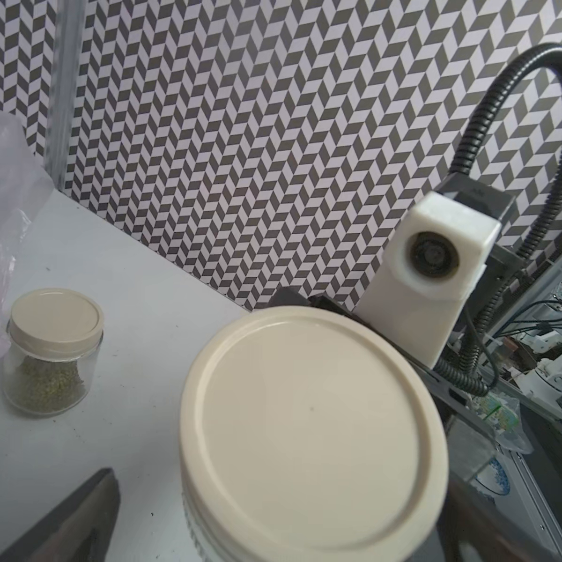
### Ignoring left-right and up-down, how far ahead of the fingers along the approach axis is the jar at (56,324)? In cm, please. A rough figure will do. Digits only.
19

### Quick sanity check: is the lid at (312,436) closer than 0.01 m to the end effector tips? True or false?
False.

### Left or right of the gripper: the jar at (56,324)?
left

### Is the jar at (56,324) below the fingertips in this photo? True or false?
False.

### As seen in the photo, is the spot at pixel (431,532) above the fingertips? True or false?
False.

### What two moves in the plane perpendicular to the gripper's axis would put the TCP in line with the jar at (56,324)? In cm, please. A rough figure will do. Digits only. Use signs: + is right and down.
[-19, 7]

